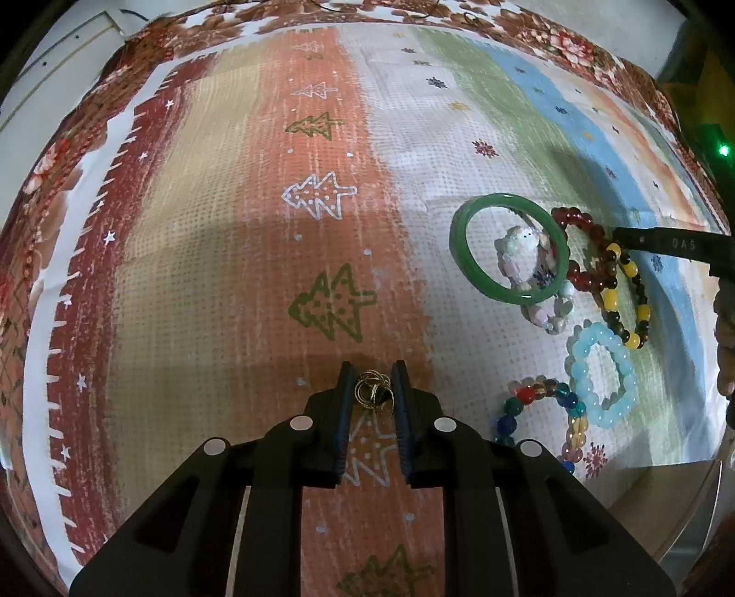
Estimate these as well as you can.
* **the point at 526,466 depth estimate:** 0.058 metres.
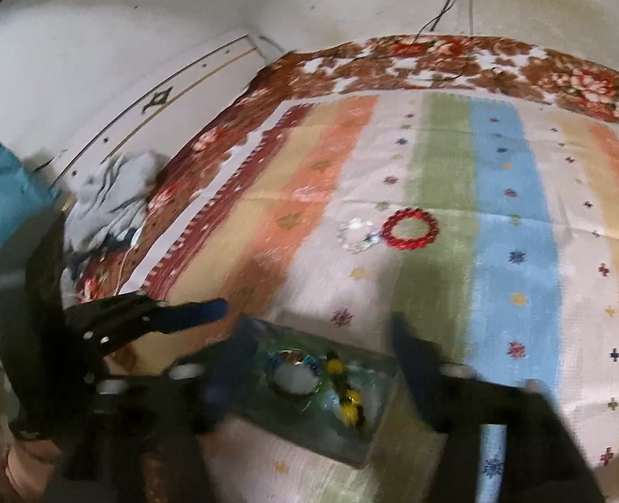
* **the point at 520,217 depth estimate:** 0.283 metres.
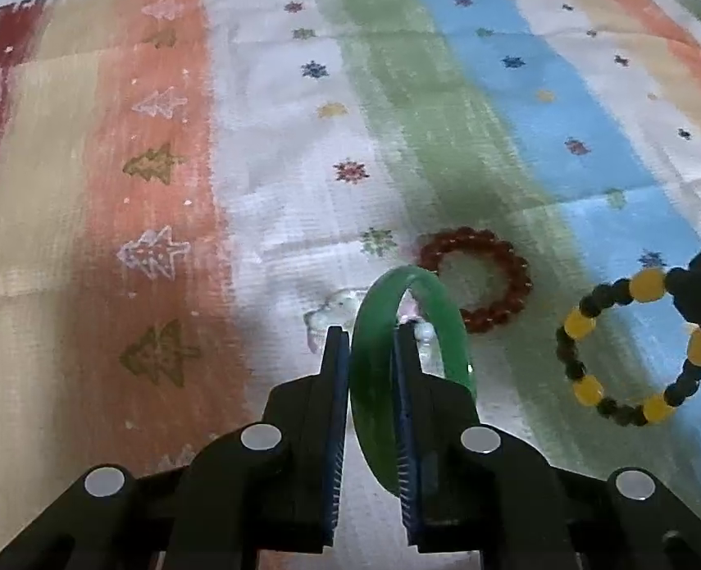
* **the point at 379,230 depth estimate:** 0.306 metres.
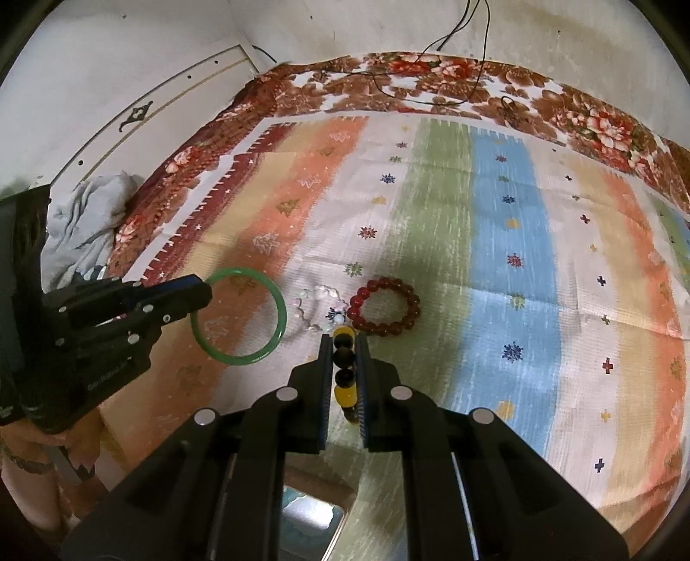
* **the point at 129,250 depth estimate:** 0.405 metres.
